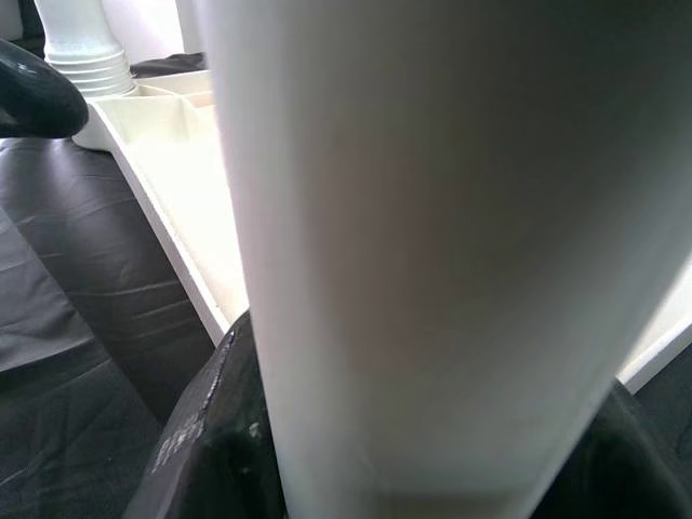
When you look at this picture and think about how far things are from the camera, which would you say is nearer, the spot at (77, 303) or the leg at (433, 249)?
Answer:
leg at (433, 249)
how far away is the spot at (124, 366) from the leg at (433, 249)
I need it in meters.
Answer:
0.167
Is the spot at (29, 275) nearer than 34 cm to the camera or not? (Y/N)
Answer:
Y
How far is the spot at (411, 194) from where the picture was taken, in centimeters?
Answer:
4.7
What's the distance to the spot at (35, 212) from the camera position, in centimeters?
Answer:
26.5
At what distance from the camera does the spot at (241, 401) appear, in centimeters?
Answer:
6.0
